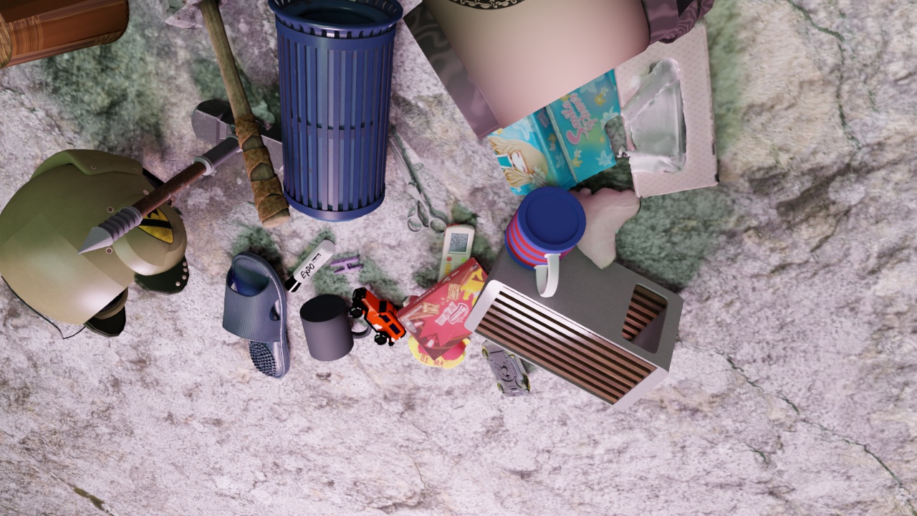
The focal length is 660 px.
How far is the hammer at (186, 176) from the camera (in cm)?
77.0
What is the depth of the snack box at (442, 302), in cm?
90.5
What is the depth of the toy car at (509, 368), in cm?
97.5
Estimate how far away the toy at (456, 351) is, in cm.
96.8
